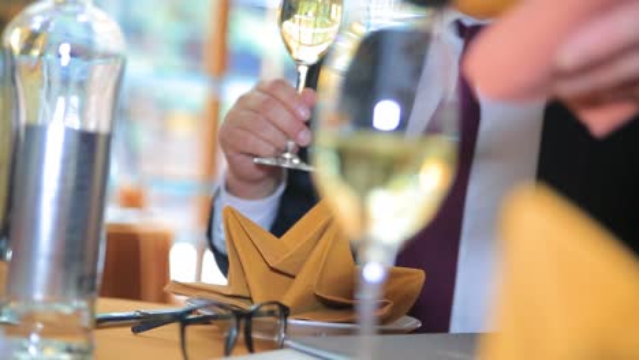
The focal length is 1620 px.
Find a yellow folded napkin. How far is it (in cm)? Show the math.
Position in the image: (299, 272)
Opposite edges: (171, 282), (419, 288)
Size in the image = sqrt((419 - 171)**2 + (288 - 282)**2) = 248 px
Physical size ~ 21.7 cm
Distance from the camera = focal length * physical size / size in the image = 1620 * 21.7 / 248 = 141.8 cm
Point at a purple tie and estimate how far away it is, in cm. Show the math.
Position in the image: (444, 222)
Opposite edges: (425, 332), (479, 26)
Size in the image = sqrt((479 - 425)**2 + (332 - 26)**2) = 311 px
Physical size ~ 33.9 cm
Distance from the camera = focal length * physical size / size in the image = 1620 * 33.9 / 311 = 176.6 cm
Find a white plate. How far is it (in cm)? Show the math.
Position in the image: (339, 326)
Opposite edges: (186, 302), (418, 326)
Size in the image = sqrt((418 - 186)**2 + (326 - 302)**2) = 233 px
Physical size ~ 19.5 cm
Distance from the camera = focal length * physical size / size in the image = 1620 * 19.5 / 233 = 135.6 cm
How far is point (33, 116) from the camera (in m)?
1.208
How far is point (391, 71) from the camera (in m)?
1.099
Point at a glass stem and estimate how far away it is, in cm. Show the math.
Position in the image: (299, 90)
Opposite edges: (288, 156), (303, 66)
Size in the image = sqrt((303 - 288)**2 + (156 - 66)**2) = 91 px
Physical size ~ 9.9 cm
Distance from the camera = focal length * physical size / size in the image = 1620 * 9.9 / 91 = 176.2 cm
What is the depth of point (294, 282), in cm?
140.9
